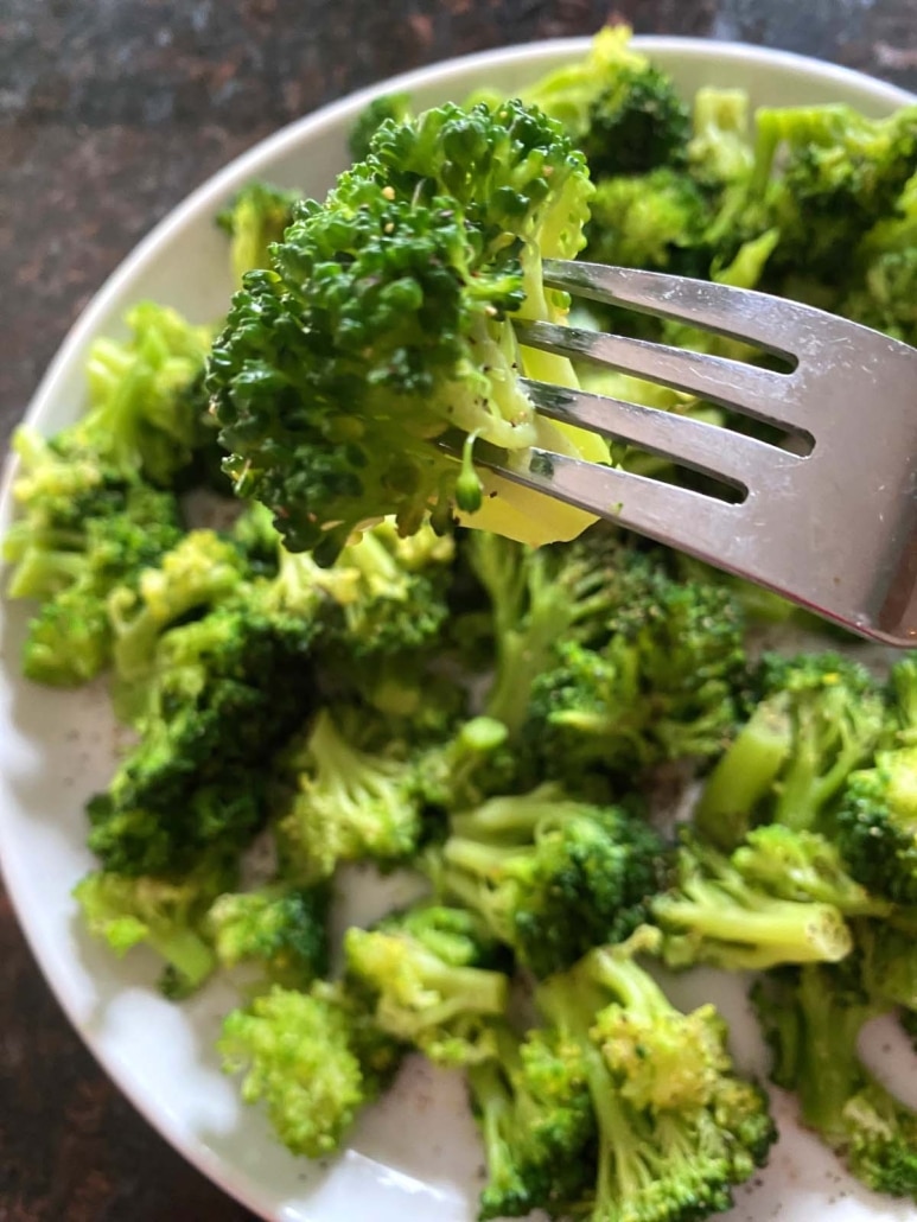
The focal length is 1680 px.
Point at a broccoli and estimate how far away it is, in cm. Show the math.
Position in the image: (406, 333)
Endpoints: (300, 546), (520, 107)
Apparent size = sqrt((520 - 300)^2 + (546 - 107)^2) = 491 px
True size ≈ 3.9 cm
Depth = focal length * true size / apparent size = 1680 * 3.9 / 491 = 13.3 cm
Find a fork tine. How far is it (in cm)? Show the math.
Position in the image: (677, 370)
Endpoints: (514, 324), (802, 407)
Apparent size = sqrt((802 - 514)^2 + (407 - 324)^2) = 300 px
True size ≈ 2.6 cm
Depth = focal length * true size / apparent size = 1680 * 2.6 / 300 = 14.6 cm
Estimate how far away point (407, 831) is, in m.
0.181
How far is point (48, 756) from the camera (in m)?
0.194
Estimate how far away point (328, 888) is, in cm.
18.6
